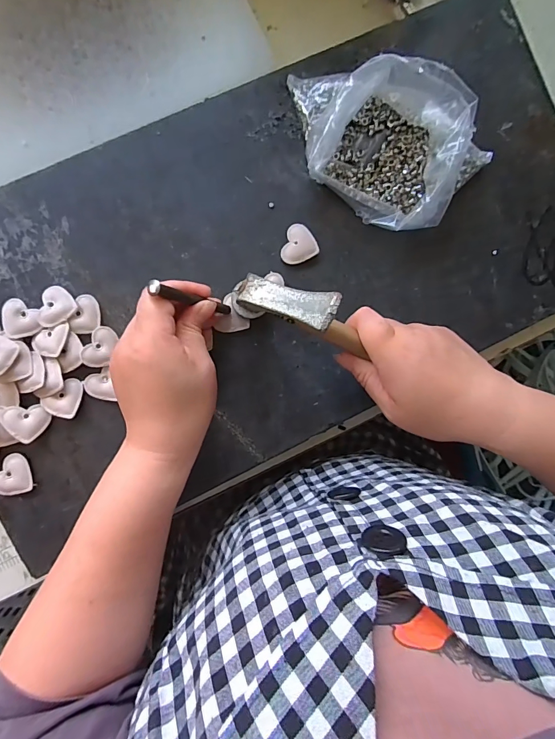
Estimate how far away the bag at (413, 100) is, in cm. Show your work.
Endpoints: (305, 156), (476, 113)
Actual size ≈ 14.3 cm
Apparent size = √((476 - 305)² + (156 - 113)²) = 176 px
Focal length ≈ 380 px
Distance from the camera = focal length · actual size / apparent size = 380 · 14.3 / 176 = 30.9 cm
